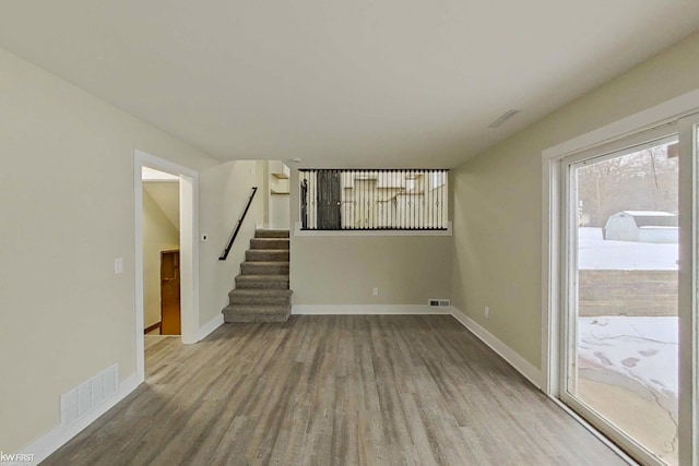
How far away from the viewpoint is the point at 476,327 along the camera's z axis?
4223 mm

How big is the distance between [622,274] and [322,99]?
2.40m

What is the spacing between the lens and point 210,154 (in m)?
4.15

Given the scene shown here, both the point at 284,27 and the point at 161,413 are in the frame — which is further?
the point at 161,413

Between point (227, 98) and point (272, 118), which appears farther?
point (272, 118)

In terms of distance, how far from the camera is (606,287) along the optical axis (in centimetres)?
228

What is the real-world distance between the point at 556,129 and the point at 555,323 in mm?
1594

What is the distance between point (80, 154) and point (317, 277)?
3.63 m

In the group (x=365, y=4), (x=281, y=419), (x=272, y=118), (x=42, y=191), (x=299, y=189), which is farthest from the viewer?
(x=299, y=189)

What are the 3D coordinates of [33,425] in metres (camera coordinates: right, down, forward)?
(-1.87, 1.13, 1.89)

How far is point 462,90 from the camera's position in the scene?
7.14 feet

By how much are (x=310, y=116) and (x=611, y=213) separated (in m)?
2.36

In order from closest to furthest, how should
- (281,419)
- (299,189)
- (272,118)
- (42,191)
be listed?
(42,191), (281,419), (272,118), (299,189)

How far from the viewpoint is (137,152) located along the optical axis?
2799 millimetres

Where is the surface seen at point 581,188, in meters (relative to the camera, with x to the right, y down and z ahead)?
(1.82, -0.35, 2.50)

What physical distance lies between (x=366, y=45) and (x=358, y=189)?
610cm

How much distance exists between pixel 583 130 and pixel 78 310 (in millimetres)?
3773

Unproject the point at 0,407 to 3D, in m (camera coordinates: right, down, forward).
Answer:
(-1.86, 0.93, 1.71)

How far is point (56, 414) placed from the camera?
2039mm

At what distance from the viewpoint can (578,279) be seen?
254cm

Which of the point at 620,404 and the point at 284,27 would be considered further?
the point at 620,404

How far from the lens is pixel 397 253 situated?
5.38 metres

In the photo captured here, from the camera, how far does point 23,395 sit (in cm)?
183
